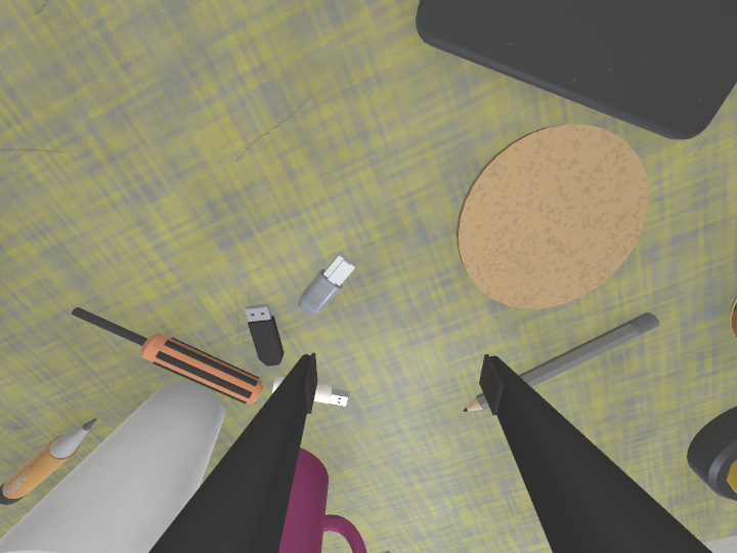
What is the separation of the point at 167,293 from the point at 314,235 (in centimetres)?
9.9

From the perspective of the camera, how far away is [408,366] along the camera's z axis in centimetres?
21.6

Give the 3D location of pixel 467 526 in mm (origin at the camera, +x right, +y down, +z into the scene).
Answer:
(90, 228, 288)

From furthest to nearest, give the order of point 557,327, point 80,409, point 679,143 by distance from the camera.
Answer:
1. point 80,409
2. point 557,327
3. point 679,143

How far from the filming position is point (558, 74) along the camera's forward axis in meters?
0.143

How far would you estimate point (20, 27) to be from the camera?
0.141 m

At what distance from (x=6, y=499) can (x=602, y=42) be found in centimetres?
47.2

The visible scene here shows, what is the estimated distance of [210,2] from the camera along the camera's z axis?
138mm

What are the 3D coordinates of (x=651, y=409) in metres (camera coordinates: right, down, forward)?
(0.210, 0.099, 0.235)

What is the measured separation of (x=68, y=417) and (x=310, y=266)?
0.716ft

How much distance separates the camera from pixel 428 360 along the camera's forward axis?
0.705 ft

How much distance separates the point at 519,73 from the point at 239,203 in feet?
0.496

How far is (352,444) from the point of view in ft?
0.804

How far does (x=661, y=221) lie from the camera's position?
0.588 ft

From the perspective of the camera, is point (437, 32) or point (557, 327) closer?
point (437, 32)

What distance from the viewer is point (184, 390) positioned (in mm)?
210

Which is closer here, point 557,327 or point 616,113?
point 616,113
